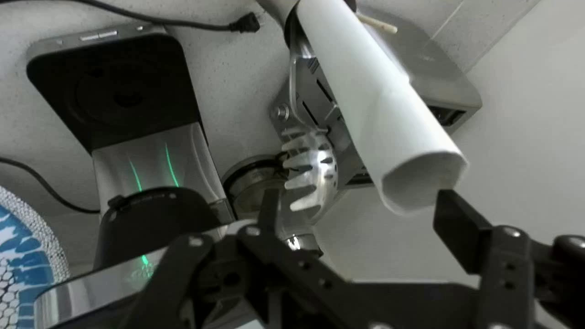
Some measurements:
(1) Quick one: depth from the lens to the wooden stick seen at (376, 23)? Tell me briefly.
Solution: The depth is 32 centimeters.
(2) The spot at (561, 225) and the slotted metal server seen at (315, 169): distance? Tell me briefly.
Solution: Roughly 51 centimeters.
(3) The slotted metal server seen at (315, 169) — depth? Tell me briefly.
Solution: 26 centimeters, roughly.
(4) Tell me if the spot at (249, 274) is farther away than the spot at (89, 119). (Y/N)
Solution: N.
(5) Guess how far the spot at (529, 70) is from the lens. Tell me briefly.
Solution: Looks like 57 centimeters.
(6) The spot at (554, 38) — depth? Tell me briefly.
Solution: Its depth is about 54 centimeters.
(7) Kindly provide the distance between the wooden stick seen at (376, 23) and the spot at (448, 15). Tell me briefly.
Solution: 42 centimeters or so.
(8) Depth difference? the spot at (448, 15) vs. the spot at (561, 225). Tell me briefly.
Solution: Depth difference is 10 centimeters.
